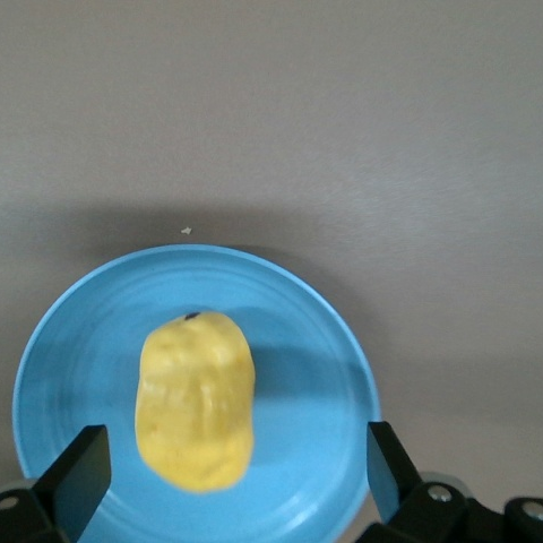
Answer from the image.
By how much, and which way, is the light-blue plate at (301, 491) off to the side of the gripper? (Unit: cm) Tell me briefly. Maybe 3.1 cm to the right.
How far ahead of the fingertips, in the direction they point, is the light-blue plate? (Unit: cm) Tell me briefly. 7.9 cm from the fingertips.
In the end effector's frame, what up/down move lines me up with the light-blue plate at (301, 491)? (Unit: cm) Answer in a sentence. It's 7.6 cm down in the gripper's frame.
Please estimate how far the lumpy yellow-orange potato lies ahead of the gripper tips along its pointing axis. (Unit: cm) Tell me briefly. About 3.4 cm, forward only.
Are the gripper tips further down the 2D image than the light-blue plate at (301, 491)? No.
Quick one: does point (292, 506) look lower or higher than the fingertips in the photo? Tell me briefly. Point (292, 506) is lower in the photo.
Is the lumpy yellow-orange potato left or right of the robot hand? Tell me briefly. Left, as far as I can tell.
